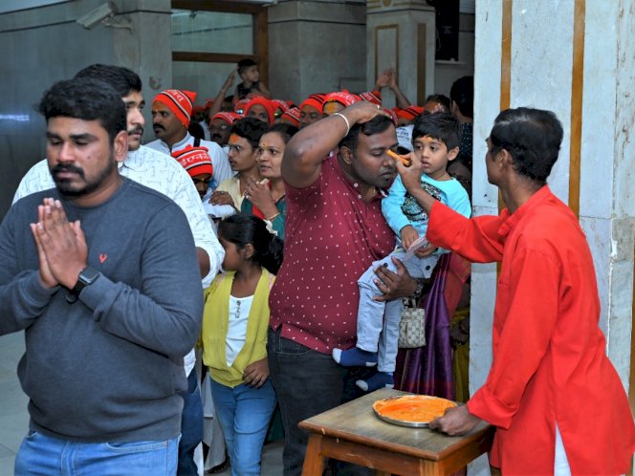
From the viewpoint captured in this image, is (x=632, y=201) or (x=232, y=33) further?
(x=232, y=33)

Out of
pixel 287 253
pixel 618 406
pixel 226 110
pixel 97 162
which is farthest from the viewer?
pixel 226 110

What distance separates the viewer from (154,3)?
10.2 meters

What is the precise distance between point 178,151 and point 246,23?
23.7 ft

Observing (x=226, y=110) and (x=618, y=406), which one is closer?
(x=618, y=406)

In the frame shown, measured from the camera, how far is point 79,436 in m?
2.37

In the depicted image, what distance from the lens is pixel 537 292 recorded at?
9.21ft

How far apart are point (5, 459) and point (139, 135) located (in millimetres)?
2603

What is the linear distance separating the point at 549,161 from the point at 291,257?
1.13 metres

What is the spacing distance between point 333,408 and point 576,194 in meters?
1.29

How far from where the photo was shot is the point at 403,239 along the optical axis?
12.2 feet

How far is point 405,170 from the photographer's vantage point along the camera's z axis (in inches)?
137

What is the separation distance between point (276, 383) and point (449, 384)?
2.92 feet

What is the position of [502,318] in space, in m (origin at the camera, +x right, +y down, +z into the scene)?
(0.58, 0.25, 3.00)

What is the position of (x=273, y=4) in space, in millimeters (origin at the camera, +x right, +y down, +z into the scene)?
(-560, -3010, 12240)

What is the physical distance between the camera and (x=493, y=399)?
2.87 metres

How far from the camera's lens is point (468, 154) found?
5.31 m

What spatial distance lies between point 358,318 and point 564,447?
1.02m

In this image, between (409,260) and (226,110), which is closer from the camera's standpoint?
(409,260)

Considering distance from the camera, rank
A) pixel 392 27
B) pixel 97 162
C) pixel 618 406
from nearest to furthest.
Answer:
1. pixel 97 162
2. pixel 618 406
3. pixel 392 27

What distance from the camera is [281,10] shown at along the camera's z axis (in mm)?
12170

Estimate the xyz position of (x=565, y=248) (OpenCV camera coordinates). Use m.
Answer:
(0.74, 0.03, 2.85)

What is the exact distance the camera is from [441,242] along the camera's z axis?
3.46 metres
